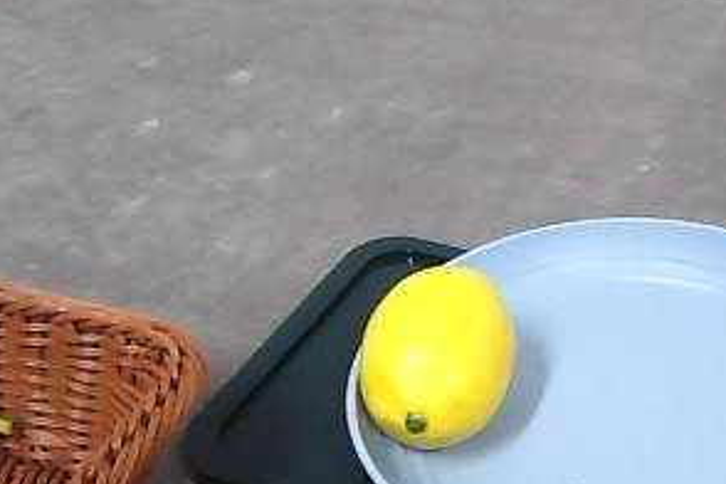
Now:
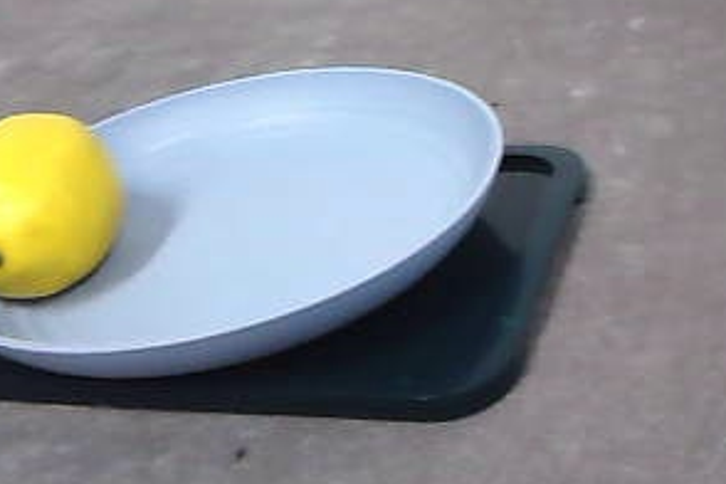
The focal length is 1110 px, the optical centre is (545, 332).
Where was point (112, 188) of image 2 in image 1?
[513, 352]
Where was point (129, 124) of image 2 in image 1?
[502, 252]
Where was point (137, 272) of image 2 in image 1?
[523, 430]
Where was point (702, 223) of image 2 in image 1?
out of view
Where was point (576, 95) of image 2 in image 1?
out of view
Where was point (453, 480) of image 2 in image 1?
out of view
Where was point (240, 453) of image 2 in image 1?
out of view
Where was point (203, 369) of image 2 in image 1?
out of view
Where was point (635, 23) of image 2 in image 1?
out of view
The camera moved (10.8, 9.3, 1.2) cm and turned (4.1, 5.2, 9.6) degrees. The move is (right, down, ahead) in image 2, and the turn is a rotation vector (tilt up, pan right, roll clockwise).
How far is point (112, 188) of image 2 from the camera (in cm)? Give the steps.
In image 1: (513, 352)
Lens distortion: small
Corrected for the turn = (513, 352) rotated by (-4.1, -5.2, -9.6) degrees = (422, 445)
Parallax in x = 422 - 112 = 310 px
Pixels from centre = 422 - 545 = -123 px
Depth = (focal length * move right - pixels from centre * move ahead) / parallax = (1110 * 10.8 - (-123) * 1.2) / 310 = (11988 - (-147.6)) / 310 = 12135.6 / 310 = 39.1 cm
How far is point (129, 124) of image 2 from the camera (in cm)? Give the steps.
In image 1: (502, 252)
Lens distortion: small
Corrected for the turn = (502, 252) rotated by (-4.1, -5.2, -9.6) degrees = (395, 348)
Parallax in x = 395 - 129 = 266 px
Pixels from centre = 395 - 545 = -150 px
Depth = (focal length * move right - pixels from centre * move ahead) / parallax = (1110 * 10.8 - (-150) * 1.2) / 266 = (11988 - (-180)) / 266 = 12168 / 266 = 45.7 cm
